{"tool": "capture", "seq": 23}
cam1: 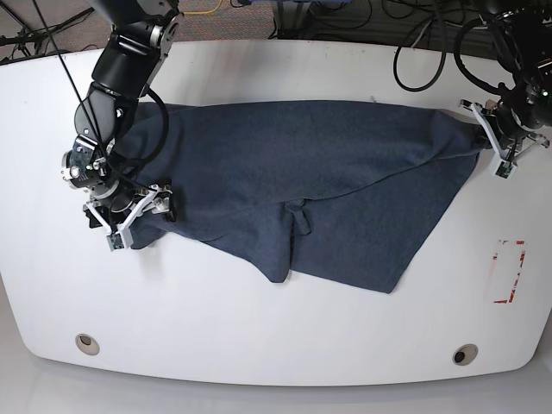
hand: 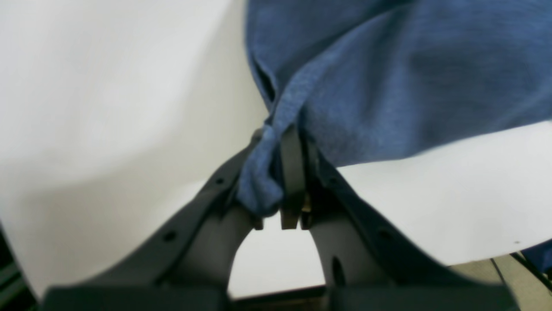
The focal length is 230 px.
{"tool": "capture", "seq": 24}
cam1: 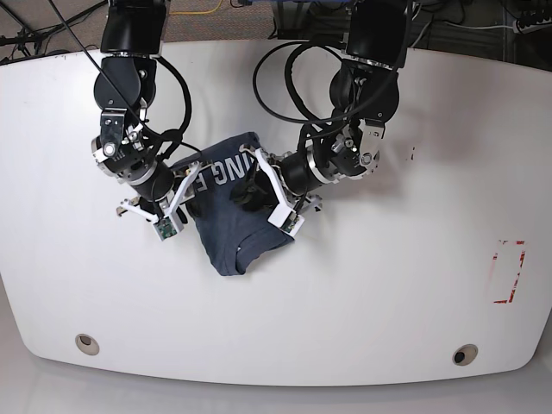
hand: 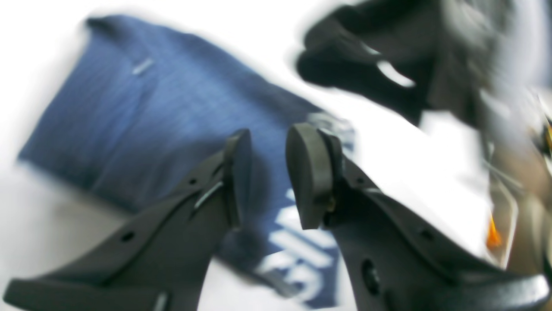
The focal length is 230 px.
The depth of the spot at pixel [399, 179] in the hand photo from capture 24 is 28.3 cm.
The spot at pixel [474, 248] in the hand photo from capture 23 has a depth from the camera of 18.1 cm.
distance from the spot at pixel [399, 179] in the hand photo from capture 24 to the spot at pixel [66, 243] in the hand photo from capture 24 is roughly 31.2 cm
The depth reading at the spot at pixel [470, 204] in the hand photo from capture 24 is 32.5 cm.
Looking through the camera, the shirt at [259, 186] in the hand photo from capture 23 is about 9.0 cm away.
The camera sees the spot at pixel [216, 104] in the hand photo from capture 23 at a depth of 18.9 cm.
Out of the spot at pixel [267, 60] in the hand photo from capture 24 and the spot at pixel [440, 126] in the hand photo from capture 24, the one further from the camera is the spot at pixel [440, 126] in the hand photo from capture 24.
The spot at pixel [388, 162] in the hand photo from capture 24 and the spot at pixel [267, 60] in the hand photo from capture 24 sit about 18.9 cm from each other.
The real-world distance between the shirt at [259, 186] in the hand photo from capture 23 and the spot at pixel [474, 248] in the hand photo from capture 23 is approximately 19.3 cm.
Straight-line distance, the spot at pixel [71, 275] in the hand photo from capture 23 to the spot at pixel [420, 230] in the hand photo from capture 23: 37.4 cm.
